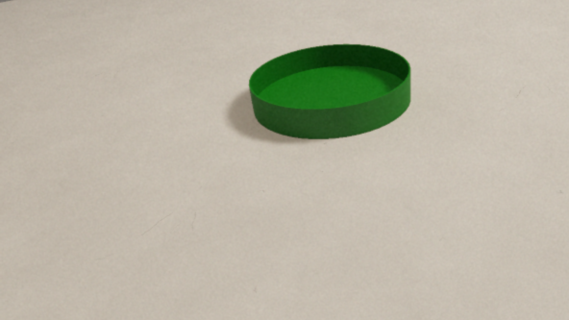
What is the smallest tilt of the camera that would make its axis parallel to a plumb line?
~59°
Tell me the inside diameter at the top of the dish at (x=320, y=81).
~0.129 meters
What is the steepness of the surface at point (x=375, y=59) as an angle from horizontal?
~89°
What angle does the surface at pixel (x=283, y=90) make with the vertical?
~90°
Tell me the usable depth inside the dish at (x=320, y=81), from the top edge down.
~0.021 meters
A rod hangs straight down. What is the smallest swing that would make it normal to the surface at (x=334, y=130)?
~89°
